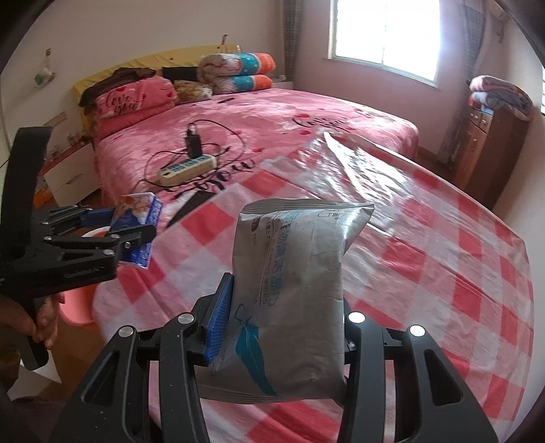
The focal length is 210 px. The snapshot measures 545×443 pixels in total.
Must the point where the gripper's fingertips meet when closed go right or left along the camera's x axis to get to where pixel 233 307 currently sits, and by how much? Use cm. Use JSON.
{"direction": "left", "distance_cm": 2.2}

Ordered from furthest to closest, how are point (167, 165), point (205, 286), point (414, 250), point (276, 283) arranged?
point (167, 165) → point (414, 250) → point (205, 286) → point (276, 283)

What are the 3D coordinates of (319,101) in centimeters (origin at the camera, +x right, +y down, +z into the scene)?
(33.0, -90.7, 132.2)

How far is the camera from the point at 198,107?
1214 millimetres

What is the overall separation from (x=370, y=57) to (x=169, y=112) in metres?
2.395

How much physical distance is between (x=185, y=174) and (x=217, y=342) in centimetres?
51.8

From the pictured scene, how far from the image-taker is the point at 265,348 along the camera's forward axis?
7.4 centimetres

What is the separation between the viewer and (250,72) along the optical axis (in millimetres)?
1590

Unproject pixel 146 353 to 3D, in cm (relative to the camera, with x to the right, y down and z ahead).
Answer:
(-5.0, 5.0, 6.0)

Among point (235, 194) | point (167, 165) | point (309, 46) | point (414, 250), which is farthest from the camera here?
point (309, 46)

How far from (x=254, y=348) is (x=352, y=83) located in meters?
2.871

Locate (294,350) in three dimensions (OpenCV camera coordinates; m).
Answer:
(0.008, 0.047, 0.070)

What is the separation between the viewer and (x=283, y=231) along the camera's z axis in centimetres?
10.4

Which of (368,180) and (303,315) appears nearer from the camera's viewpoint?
(303,315)

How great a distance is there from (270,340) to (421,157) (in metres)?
2.541

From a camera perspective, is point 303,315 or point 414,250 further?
point 414,250

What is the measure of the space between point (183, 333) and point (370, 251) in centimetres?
21.9

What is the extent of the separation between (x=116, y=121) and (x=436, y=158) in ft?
10.147

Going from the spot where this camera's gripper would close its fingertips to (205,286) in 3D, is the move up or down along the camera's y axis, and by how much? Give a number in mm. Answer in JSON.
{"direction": "down", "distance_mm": 25}

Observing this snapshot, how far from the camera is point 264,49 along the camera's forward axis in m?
2.110

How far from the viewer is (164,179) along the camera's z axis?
18.92 inches

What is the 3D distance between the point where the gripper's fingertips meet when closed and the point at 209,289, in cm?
9.7

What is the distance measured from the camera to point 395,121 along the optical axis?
3.607ft

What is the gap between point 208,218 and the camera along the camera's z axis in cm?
26.6

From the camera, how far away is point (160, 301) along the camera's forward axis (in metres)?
0.183

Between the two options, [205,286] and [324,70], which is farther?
[324,70]

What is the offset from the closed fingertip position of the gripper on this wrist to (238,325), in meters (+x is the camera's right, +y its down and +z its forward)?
(-0.017, 0.010, -0.041)
